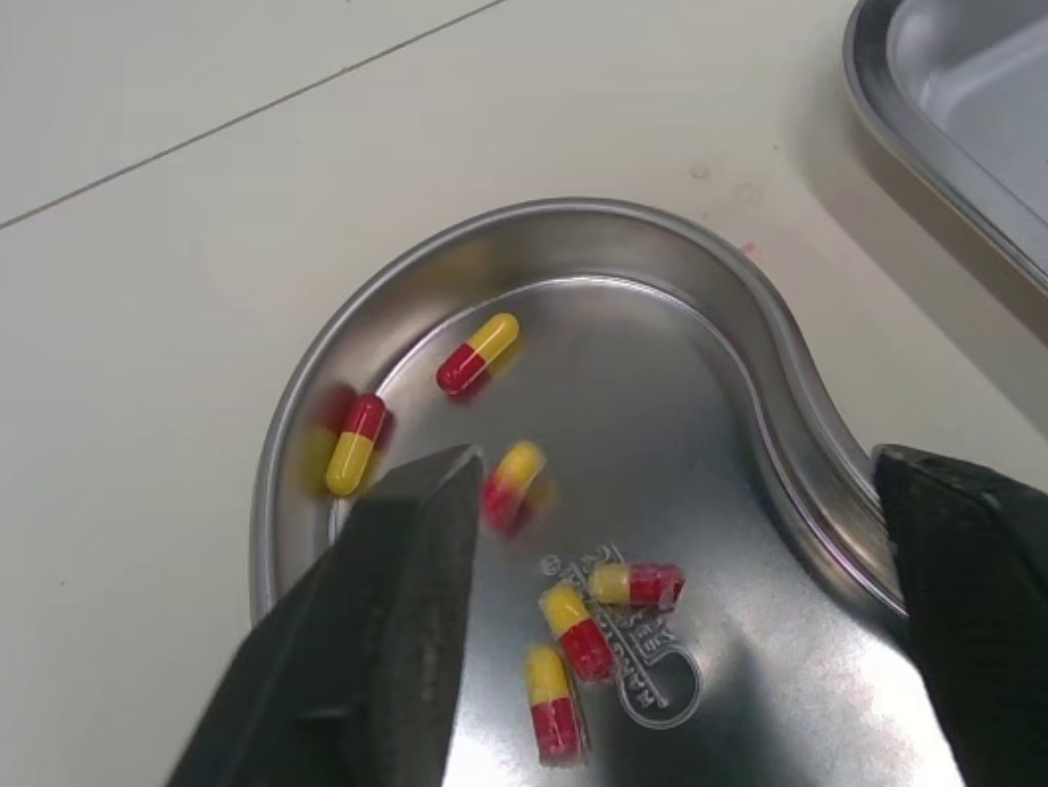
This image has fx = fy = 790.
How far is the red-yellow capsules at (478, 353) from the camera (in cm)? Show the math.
Actual size: about 2.3 cm
Edge pixels: (443, 390), (514, 318)
Apparent size = sqrt((514 - 443)^2 + (390 - 318)^2) = 101 px
Depth = focal length * actual size / apparent size = 790 * 2.3 / 101 = 18.0 cm
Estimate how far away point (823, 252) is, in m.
0.193
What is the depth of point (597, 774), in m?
0.140
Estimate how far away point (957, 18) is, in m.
0.206
